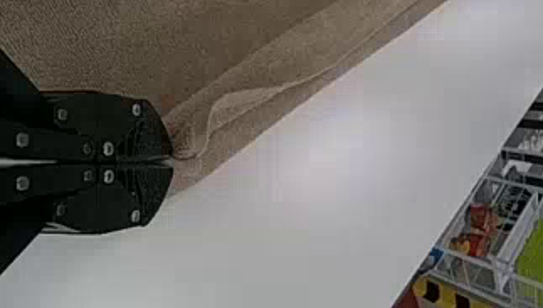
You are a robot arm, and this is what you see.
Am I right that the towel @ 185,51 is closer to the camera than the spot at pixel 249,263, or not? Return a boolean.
True
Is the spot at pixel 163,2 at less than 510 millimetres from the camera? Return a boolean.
True
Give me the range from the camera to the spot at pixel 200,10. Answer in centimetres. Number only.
28
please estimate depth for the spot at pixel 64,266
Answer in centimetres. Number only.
26
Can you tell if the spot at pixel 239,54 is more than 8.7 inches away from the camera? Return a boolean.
True
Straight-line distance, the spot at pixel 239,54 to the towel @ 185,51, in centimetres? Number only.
5
